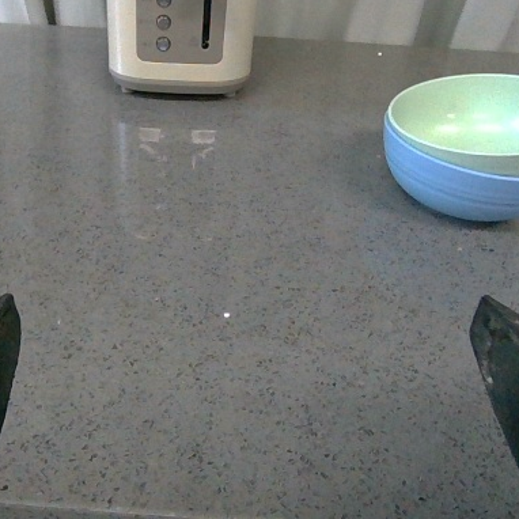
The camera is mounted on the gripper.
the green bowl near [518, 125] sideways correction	26.0 cm to the right
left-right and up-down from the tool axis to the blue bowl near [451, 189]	17.1 cm to the right, 10.9 cm down
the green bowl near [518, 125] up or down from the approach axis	down
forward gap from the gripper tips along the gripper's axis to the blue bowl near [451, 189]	24.6 cm
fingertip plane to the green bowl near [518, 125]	33.2 cm
